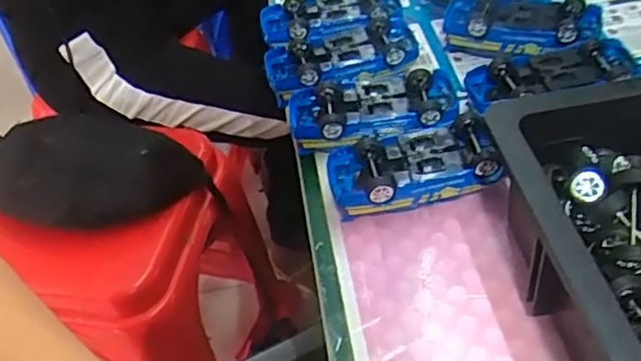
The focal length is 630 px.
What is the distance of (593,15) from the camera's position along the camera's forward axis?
60.3 centimetres

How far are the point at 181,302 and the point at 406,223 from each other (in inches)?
15.87

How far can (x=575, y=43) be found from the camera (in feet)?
1.870

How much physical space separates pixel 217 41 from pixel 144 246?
37.84 inches

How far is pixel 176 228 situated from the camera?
30.09 inches

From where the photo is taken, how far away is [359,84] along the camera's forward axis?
53.1 centimetres

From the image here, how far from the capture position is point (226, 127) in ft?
3.323

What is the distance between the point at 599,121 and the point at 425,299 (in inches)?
6.48

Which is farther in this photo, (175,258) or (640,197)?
(175,258)

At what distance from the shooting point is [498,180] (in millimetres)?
459

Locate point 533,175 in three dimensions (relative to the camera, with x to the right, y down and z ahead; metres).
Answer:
(0.121, -0.003, 0.359)

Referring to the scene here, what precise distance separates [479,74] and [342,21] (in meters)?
0.147

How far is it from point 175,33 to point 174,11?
0.041 meters

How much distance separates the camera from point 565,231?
0.339 meters

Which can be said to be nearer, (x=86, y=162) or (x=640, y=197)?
(x=640, y=197)

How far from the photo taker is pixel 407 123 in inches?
19.38

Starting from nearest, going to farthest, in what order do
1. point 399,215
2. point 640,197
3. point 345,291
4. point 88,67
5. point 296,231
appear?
point 640,197 < point 345,291 < point 399,215 < point 88,67 < point 296,231

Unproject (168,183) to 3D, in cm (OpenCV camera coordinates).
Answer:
(-18.3, 0.3, 75.8)

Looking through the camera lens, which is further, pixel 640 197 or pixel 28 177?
pixel 28 177

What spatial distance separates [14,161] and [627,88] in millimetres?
689

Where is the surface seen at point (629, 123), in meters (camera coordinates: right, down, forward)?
(0.206, -0.038, 0.419)

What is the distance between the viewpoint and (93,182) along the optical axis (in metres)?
0.760

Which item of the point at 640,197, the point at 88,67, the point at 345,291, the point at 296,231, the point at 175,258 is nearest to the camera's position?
the point at 640,197
